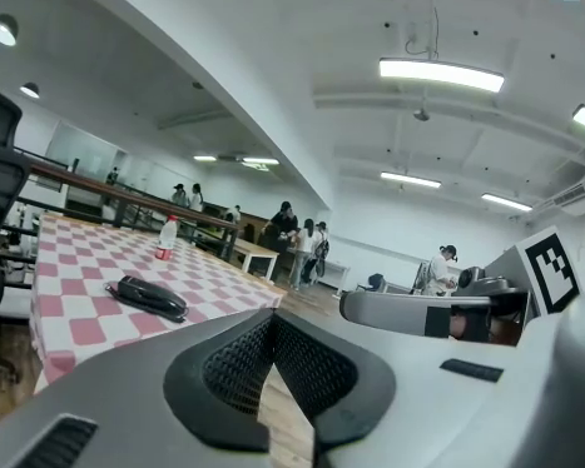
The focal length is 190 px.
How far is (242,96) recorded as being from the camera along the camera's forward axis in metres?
1.552

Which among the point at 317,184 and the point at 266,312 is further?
the point at 317,184

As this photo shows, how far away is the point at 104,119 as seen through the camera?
2907mm

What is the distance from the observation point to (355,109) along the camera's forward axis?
2.752 metres

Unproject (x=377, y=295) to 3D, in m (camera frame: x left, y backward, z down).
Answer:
(-0.056, -0.120, 0.041)

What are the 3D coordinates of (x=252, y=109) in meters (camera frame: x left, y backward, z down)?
(0.406, -1.726, -1.322)

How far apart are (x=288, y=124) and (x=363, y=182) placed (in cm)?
320.4

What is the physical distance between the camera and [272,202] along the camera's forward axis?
18.270ft

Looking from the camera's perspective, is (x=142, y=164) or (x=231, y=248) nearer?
(x=231, y=248)

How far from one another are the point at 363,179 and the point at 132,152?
6573 mm

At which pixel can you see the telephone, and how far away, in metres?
(150, 297), 0.395 metres

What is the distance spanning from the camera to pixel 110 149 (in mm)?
3571

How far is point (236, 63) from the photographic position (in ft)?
4.432

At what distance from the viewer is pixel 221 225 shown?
6.358ft

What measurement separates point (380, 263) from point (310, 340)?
5.216m

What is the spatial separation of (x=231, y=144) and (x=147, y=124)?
103.17 inches

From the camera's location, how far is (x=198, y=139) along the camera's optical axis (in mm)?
4938
